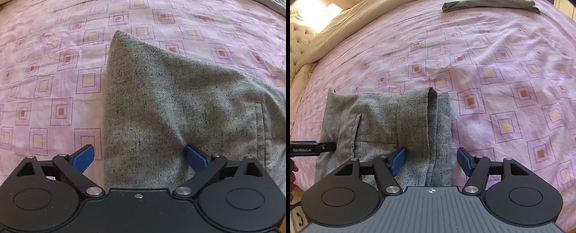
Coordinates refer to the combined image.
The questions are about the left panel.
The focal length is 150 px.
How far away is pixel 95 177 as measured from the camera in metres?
0.16

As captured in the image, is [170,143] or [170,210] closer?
[170,210]

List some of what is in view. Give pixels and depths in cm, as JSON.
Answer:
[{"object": "pink patterned bedsheet", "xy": [46, 64], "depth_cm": 20.2}]

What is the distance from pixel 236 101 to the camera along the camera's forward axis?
13.1cm

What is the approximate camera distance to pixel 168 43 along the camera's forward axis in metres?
0.20

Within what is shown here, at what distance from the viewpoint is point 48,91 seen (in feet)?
0.62

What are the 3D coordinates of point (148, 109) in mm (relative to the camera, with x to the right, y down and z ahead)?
(4, -6, 130)

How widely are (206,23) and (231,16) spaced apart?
8.4 centimetres

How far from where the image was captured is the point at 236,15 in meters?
0.22

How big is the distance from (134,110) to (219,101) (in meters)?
0.08

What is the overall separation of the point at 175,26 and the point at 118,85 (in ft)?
0.52

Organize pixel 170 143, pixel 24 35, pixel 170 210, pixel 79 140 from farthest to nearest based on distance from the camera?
pixel 24 35, pixel 79 140, pixel 170 143, pixel 170 210

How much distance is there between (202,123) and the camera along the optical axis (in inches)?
5.22

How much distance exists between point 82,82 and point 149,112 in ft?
0.38

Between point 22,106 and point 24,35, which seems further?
point 24,35

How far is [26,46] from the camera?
220 millimetres

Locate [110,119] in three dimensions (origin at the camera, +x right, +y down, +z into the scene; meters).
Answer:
(-0.031, 0.003, 0.140)

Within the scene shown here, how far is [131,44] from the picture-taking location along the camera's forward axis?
0.487 feet
